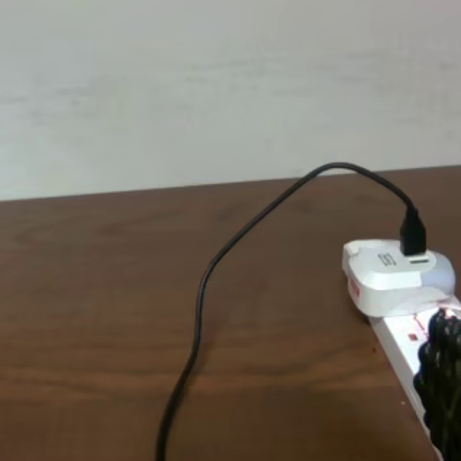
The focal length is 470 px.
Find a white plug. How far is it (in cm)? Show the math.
Pixel: (402, 284)
Endpoints: (398, 244), (398, 315)
Size in the image = 315 − 244 = 71 px
Actual size ≈ 5.2 cm
Distance = focal length × actual size / size in the image = 470 × 5.2 / 71 = 34.4 cm
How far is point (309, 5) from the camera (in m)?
0.534
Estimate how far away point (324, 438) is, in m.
0.285
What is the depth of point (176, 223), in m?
0.545
